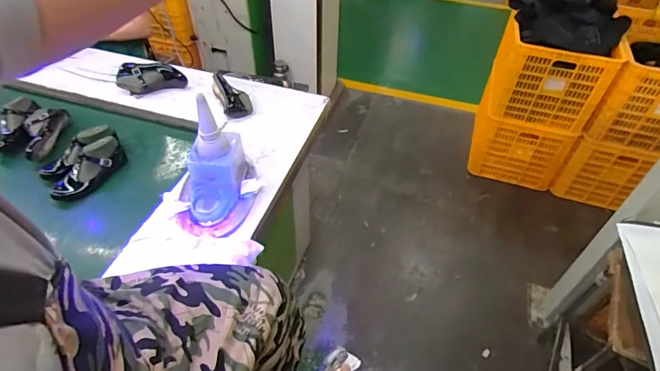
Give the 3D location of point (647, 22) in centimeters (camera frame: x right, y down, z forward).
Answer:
(150.0, -76.8, 190.8)

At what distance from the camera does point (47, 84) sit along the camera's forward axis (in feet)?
4.37

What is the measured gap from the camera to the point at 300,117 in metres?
1.21

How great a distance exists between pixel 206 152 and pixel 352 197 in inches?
46.46

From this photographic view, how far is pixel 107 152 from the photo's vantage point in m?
1.07

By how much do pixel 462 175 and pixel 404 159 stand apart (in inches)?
12.45

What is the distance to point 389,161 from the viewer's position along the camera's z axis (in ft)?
7.23

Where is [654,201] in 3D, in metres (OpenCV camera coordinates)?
(0.872, 0.043, 1.086)

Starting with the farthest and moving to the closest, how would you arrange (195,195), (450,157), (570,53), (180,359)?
(450,157) → (570,53) → (195,195) → (180,359)

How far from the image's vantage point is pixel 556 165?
1.95m

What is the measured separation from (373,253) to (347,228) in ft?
0.56

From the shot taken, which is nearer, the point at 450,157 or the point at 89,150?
the point at 89,150

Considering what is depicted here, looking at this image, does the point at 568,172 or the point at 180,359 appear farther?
the point at 568,172

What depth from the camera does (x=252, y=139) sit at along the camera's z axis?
115.4 centimetres

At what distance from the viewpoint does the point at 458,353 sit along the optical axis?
1.47 m

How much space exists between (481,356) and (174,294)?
120.6 centimetres

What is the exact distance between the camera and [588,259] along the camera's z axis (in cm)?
148.7

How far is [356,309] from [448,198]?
0.78 metres

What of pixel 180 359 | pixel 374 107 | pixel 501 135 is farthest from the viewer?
pixel 374 107

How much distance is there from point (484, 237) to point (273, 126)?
120.3 cm

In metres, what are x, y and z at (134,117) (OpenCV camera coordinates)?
(-0.613, -0.214, 1.269)

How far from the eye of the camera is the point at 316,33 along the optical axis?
2.36 m

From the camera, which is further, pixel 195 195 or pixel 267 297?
pixel 195 195
